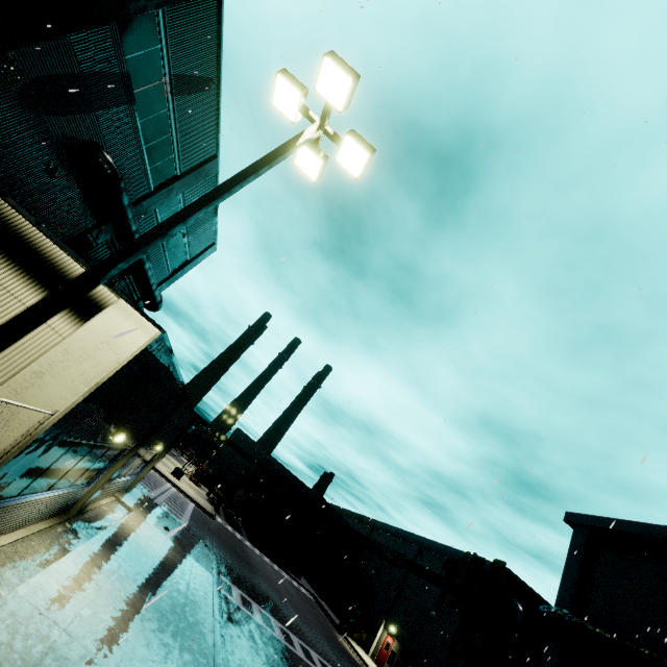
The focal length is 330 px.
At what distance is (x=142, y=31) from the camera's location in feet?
34.9

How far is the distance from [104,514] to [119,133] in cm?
1485

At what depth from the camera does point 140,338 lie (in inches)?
237

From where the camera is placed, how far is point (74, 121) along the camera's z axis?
1074 centimetres

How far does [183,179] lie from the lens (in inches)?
659

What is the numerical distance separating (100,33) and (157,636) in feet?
54.3

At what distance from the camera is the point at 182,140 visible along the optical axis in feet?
49.6

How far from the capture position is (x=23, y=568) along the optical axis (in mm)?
7430

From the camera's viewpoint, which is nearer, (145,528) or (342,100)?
(342,100)

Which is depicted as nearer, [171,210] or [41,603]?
[41,603]

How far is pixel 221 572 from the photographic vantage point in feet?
63.4

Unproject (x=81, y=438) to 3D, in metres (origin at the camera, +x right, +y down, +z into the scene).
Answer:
(-5.56, 2.31, 7.36)

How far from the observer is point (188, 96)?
1366 centimetres

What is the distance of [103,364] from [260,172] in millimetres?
4291

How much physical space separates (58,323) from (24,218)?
2.23m

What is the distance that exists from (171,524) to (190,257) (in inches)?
665

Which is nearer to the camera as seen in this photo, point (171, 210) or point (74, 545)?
point (74, 545)

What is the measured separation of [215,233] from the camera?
78.1ft

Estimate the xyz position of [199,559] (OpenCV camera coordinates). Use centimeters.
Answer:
(-693, 1167, 1725)

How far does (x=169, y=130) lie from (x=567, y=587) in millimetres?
33044

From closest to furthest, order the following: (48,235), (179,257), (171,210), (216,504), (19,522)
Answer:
(48,235) → (19,522) → (171,210) → (179,257) → (216,504)

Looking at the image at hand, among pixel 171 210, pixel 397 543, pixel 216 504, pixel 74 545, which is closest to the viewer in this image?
pixel 74 545

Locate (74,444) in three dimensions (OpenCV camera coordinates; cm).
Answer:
(-590, 253, 760)
